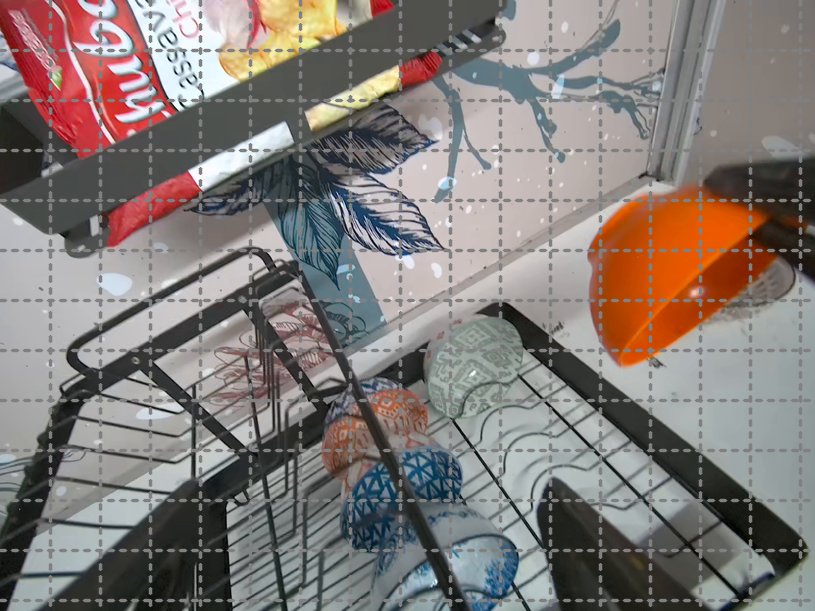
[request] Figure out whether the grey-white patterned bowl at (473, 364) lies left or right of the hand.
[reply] Right.
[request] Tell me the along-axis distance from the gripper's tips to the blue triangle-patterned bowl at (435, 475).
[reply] Approx. 13.7 centimeters.
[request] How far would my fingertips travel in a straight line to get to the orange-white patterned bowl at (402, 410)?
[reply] Approx. 25.1 centimeters.
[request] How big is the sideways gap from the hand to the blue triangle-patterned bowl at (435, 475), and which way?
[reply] 5.9 centimeters to the right.
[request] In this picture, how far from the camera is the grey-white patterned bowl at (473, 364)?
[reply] Approx. 42.4 centimeters.
